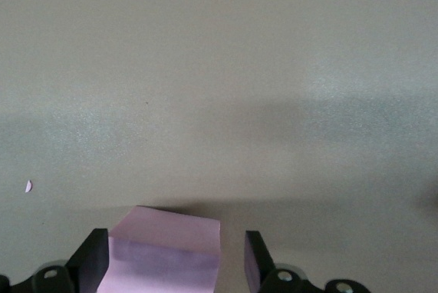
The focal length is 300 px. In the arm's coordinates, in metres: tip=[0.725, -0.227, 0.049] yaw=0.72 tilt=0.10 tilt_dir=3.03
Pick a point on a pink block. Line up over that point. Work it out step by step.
Pink block: pixel (163, 266)
Where the gripper would land: (175, 250)
Error right in the picture ≈ -0.006 m
Error up in the picture ≈ -0.005 m
Picture right, in the arm's axes = (cos(yaw), sin(yaw)) = (cos(0.72), sin(0.72)) = (0.752, 0.659)
Picture up, in the arm's axes = (-sin(yaw), cos(yaw)) = (-0.659, 0.752)
Move = error right · picture right + error up · picture up = -0.006 · (0.752, 0.659) + (-0.005) · (-0.659, 0.752) = (-0.001, -0.008) m
Target = tip + move = (0.725, -0.227) + (-0.001, -0.008) = (0.724, -0.235) m
Length of the move = √((-0.001)² + (-0.008)²) = 0.008 m
Already lined up (within 0.02 m)? 0.008 < 0.02, so yes
